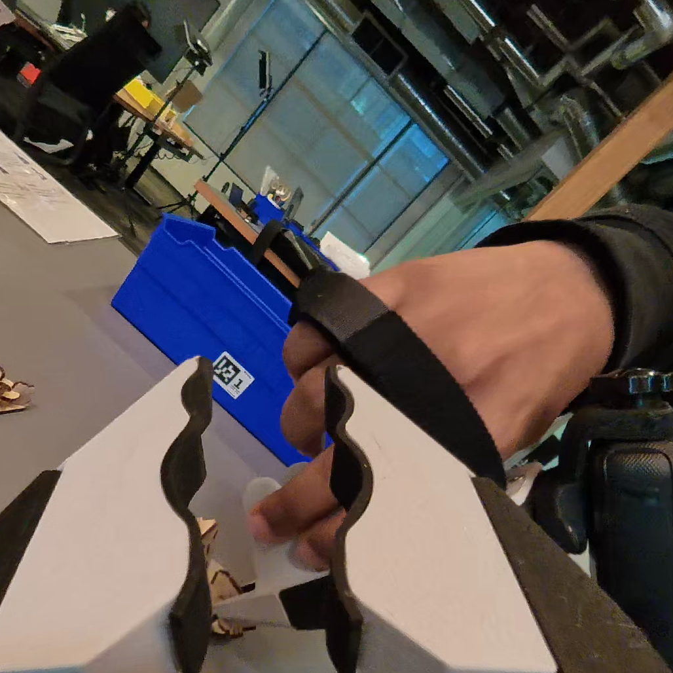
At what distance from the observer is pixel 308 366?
0.189 m

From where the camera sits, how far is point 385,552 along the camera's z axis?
76 mm

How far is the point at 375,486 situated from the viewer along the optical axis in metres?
0.090

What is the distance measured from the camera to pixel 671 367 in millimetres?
280

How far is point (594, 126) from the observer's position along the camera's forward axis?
13.188ft

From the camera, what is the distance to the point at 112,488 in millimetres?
83

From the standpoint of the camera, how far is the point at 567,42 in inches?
160.74

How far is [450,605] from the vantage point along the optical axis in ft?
0.223

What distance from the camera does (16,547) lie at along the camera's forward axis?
0.070 meters
